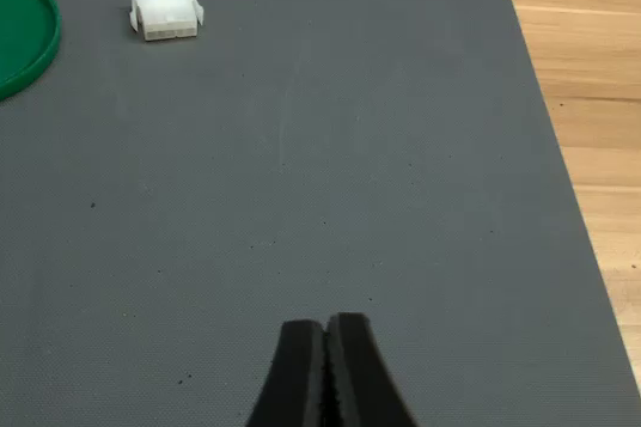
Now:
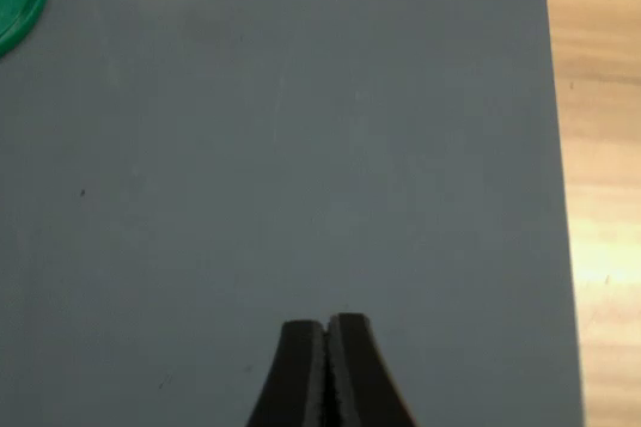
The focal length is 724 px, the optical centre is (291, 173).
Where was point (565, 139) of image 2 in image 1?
[564, 148]
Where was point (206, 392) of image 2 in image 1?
[225, 390]
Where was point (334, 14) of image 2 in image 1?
[327, 54]
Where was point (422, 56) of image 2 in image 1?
[415, 84]
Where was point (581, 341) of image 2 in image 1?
[621, 327]
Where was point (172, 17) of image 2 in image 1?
[176, 60]
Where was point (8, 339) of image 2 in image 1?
[10, 344]
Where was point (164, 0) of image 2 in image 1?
[167, 48]
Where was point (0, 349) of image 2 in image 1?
[1, 355]
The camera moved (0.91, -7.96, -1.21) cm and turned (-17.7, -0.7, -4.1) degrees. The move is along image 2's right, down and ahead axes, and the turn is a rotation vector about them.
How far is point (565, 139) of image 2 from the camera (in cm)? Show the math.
Match in image 1: (564, 148)
Lens distortion: small
With the camera's turn undone = (564, 148) rotated by (17.7, 0.7, 4.1) degrees = (600, -64)
Shift in y = -64 - 139 = -203 px
Pixels from centre = -64 - 173 = -237 px
Depth = (focal length · move down - pixels from centre · move ahead) / shift = (724 · (-7.96) - (-237) · (-1.21)) / (-203) = (-5763.04 - 286.77) / (-203) = -6049.81 / (-203) = 29.8 cm
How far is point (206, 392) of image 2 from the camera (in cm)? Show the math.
Match in image 1: (225, 390)
Lens distortion: small
With the camera's turn undone = (225, 390) rotated by (17.7, 0.7, 4.1) degrees = (230, 156)
Shift in y = 156 - 392 = -236 px
Pixels from centre = 156 - 173 = -17 px
Depth = (focal length · move down - pixels from centre · move ahead) / shift = (724 · (-7.96) - (-17) · (-1.21)) / (-236) = (-5763.04 - 20.57) / (-236) = -5783.61 / (-236) = 24.5 cm
